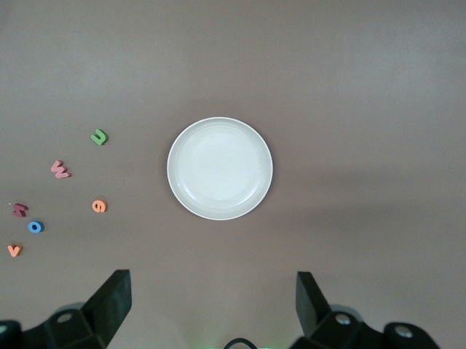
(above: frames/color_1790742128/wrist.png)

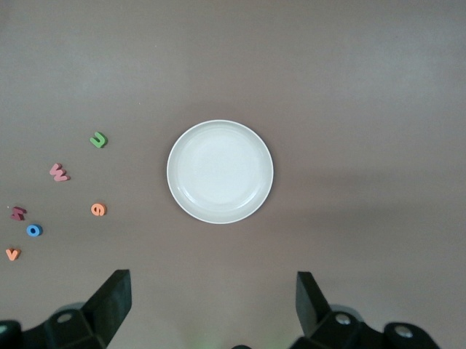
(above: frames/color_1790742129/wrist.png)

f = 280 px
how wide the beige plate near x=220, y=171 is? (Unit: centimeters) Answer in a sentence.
That'd be about 20.0 cm.

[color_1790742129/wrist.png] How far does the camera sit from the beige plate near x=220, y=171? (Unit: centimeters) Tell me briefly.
Roughly 54.4 cm.

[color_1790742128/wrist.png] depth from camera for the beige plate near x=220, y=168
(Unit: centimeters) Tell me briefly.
Roughly 54.9 cm from the viewpoint.

